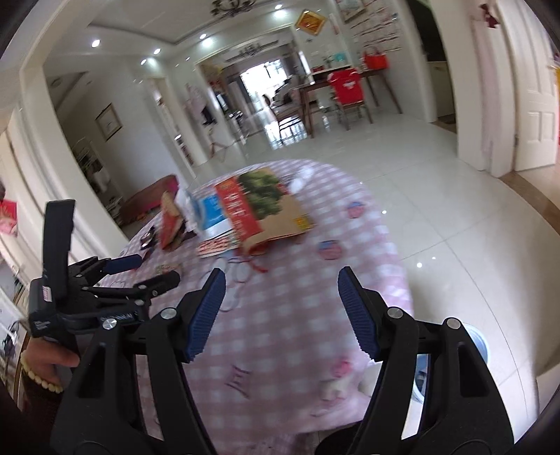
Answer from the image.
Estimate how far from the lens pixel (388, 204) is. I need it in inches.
About 48.8 inches

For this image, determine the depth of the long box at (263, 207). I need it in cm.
About 26.8 centimeters

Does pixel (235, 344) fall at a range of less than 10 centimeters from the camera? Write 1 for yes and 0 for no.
0

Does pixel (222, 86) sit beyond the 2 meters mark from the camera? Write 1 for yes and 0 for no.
1

